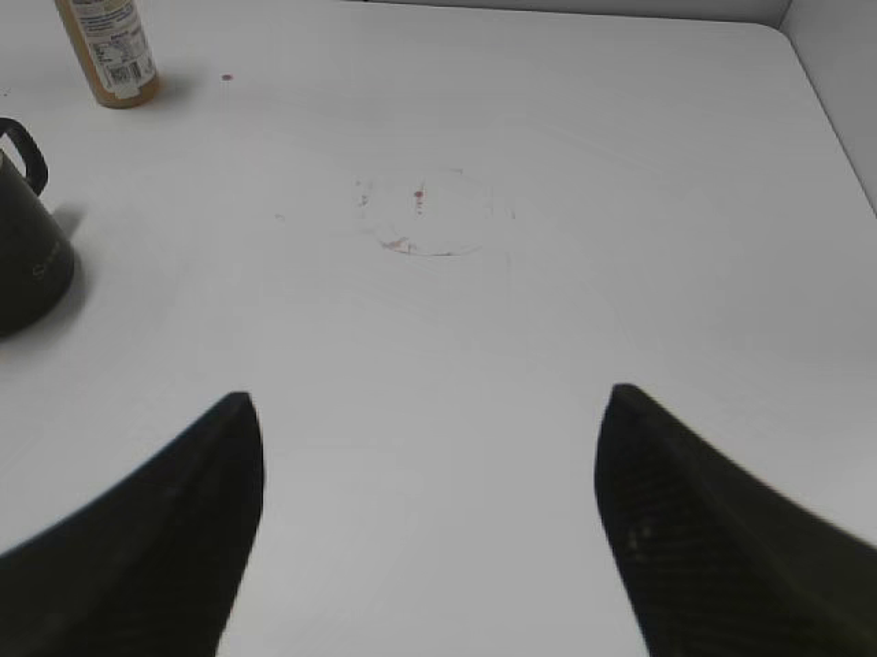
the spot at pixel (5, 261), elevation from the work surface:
5.0 centimeters
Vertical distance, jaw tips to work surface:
20.5 centimeters
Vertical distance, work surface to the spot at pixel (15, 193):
7.0 centimeters
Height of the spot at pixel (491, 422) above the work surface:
0.0 centimeters
